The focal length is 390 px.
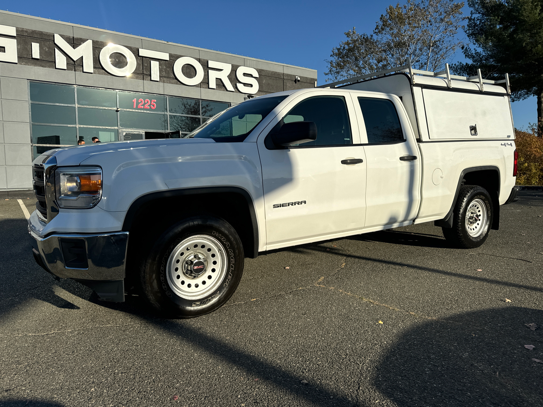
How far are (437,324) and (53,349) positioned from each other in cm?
296

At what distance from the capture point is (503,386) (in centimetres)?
237

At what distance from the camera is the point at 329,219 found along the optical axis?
163 inches

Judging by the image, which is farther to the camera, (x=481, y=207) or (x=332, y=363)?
(x=481, y=207)

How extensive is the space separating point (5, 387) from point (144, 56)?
17975 mm

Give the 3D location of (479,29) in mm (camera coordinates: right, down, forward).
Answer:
(15394, -12881, 29188)

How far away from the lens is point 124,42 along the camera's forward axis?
687 inches

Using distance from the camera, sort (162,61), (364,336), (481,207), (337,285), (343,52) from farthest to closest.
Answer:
(343,52) > (162,61) > (481,207) > (337,285) > (364,336)

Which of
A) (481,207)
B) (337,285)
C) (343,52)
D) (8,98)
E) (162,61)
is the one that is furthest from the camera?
(343,52)

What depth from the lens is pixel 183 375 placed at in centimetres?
253

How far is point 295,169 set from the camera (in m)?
3.84

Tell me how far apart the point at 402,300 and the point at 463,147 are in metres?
2.69

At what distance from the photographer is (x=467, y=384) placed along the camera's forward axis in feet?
7.82

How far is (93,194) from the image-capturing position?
3.02 m

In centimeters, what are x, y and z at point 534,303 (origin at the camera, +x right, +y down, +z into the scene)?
(245, 93, 368)

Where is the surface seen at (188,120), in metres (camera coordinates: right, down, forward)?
(-4.13, -4.13, 19.72)

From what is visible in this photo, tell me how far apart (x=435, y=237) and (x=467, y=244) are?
32.7 inches

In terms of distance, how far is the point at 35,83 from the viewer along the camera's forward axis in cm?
1598

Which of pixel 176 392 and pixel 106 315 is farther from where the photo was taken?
pixel 106 315

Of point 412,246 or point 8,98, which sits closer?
point 412,246

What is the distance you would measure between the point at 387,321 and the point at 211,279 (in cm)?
156

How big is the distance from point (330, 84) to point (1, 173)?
15187mm

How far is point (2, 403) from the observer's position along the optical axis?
2.24 meters
